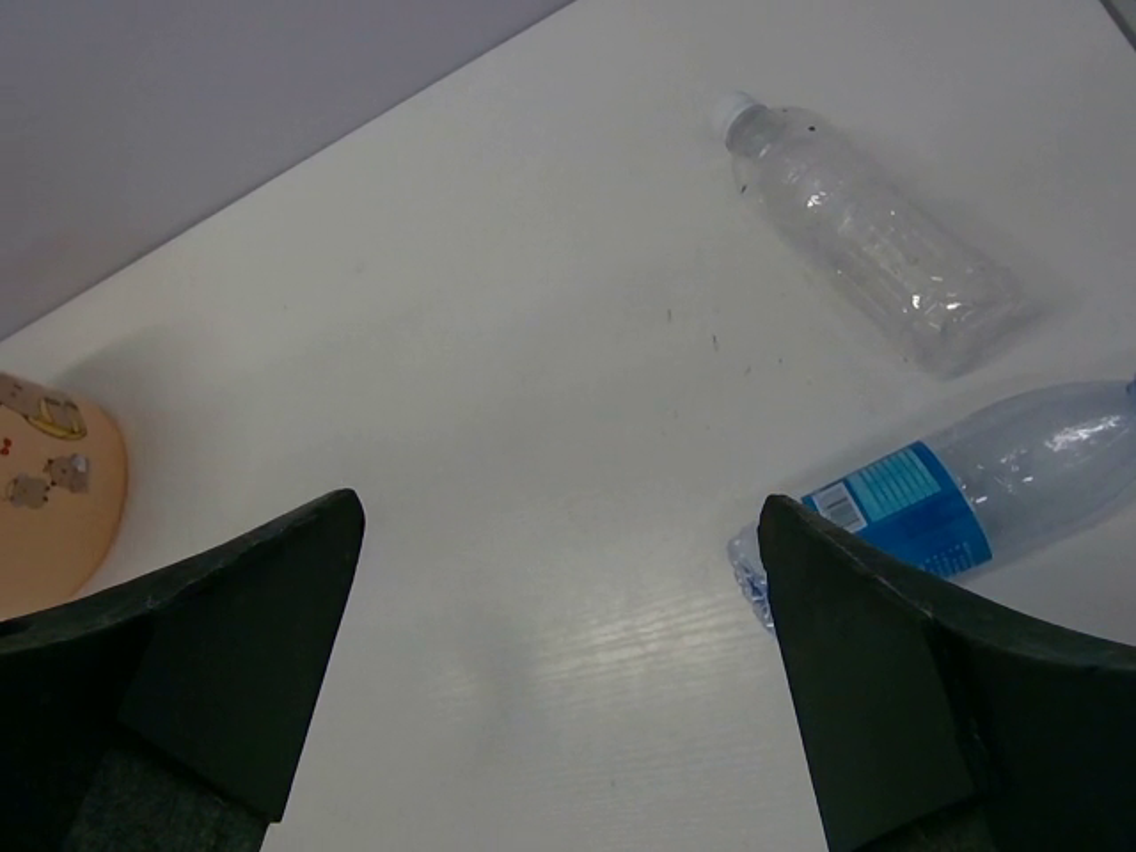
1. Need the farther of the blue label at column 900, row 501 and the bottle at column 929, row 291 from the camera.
The bottle.
